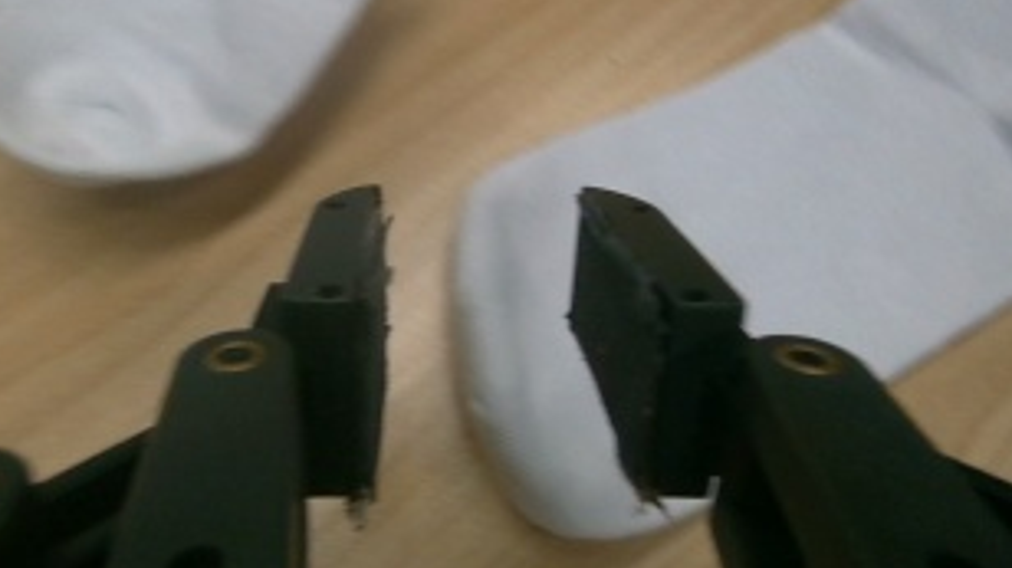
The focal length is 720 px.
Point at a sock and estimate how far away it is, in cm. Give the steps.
Location: (892, 172)
Edges: (746, 66), (921, 355)
Size in the image = √((921 − 746)² + (355 − 66)²) = 338 px
Physical size ≈ 8.2 cm
Depth = focal length × physical size ÷ size in the image = 720 × 8.2 ÷ 338 = 17.5 cm
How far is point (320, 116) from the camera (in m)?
0.174
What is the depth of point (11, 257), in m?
0.155
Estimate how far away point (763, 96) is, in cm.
18.2
